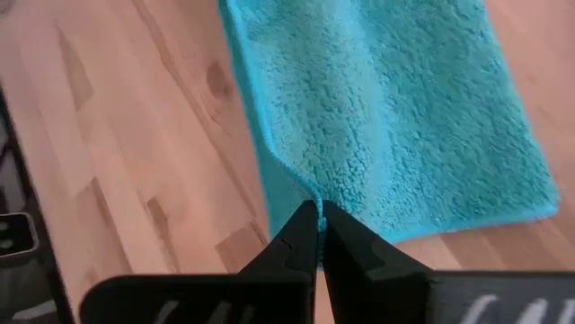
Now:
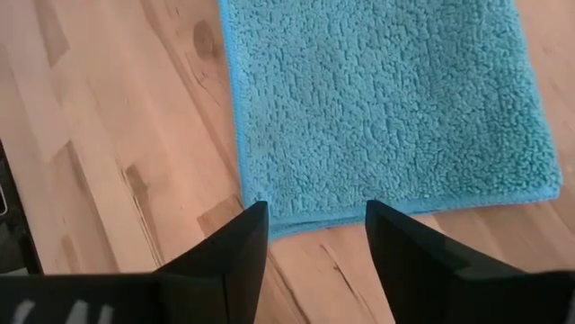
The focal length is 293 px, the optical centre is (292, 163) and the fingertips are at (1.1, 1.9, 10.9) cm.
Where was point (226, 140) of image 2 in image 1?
[239, 169]
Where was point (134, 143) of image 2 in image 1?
[154, 176]
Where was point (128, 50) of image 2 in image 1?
[146, 92]
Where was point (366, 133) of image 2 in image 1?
[375, 160]
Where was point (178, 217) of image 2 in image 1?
[197, 245]
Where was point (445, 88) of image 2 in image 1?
[442, 118]
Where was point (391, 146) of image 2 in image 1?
[398, 172]
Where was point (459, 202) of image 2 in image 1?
[468, 224]
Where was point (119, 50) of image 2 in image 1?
[138, 92]
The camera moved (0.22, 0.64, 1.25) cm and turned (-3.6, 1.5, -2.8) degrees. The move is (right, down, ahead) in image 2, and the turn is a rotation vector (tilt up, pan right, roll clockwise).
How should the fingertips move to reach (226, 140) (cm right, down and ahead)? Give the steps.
In image 1: (239, 169)
Lens distortion: small
With the camera's turn undone = (239, 169) rotated by (3.6, -1.5, 2.8) degrees = (231, 148)
Disparity in y = 148 − 140 = 8 px, too small to triangulate
Depth ≈ 18.8 cm
Right of the camera = (x − centre x) × depth ÷ focal length = (226 − 292) × 18.8 ÷ 293 = -4.2 cm
Down from the camera = (y − centre y) × depth ÷ focal length = (140 − 163) × 18.8 ÷ 293 = -1.5 cm
From the fingertips = (right, down, depth) − fingertips = (-4.2, -1.5, 18.8) − (1.1, 1.9, 10.9) = (-5.3, -3.4, 7.9) cm
Would closing now pinch that exact spot? no
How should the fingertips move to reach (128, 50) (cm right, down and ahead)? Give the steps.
In image 1: (146, 92)
Lens distortion: small
With the camera's turn undone = (146, 92) rotated by (3.6, -1.5, 2.8) degrees = (138, 64)
Disparity in y = 64 − 50 = 14 px
Pixels from centre = 64 − 163 = -99 px
Depth = (focal length × move down − pixels from centre × move ahead) ÷ disparity = (293 × 0.64 − (-99) × 1.25) ÷ 14 = (187.52 − (-123.75)) ÷ 14 = 311.27 ÷ 14 = 22.2 cm
Right of the camera ≈ -12.6 cm
Down from the camera ≈ -8.6 cm
From the fingertips = (right, down, depth) − fingertips = (-12.6, -8.6, 22.2) − (1.1, 1.9, 10.9) = (-13.7, -10.5, 11.3) cm
Would closing now pinch that exact spot? no
